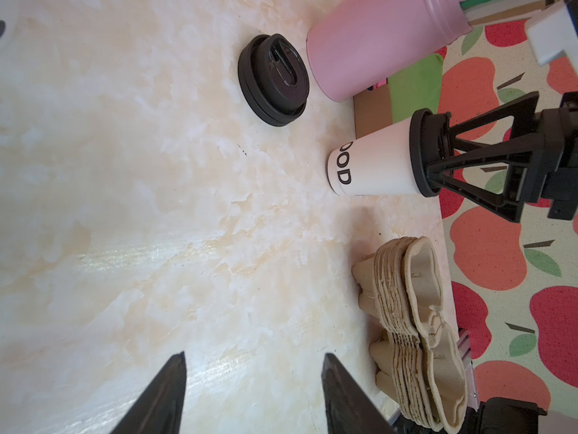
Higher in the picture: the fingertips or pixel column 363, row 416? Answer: the fingertips
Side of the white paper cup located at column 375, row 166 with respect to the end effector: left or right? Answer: right
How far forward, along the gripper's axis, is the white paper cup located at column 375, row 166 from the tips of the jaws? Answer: 21.4 cm
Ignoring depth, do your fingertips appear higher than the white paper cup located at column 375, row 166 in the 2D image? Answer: no
